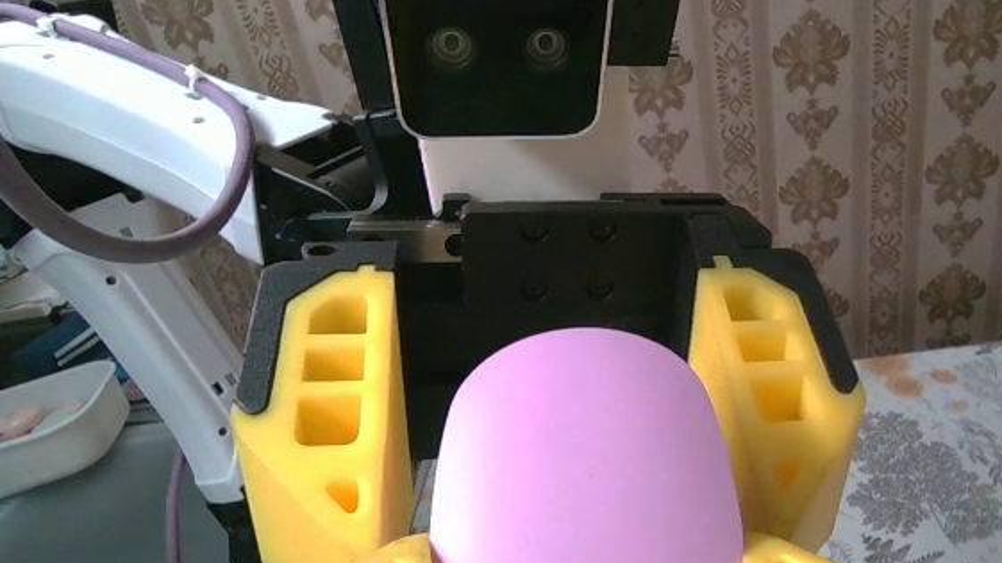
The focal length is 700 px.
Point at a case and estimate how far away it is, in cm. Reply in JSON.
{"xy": [581, 508], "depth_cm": 8.4}
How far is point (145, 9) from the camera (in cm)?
64.2
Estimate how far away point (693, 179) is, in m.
0.696
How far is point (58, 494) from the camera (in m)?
0.730
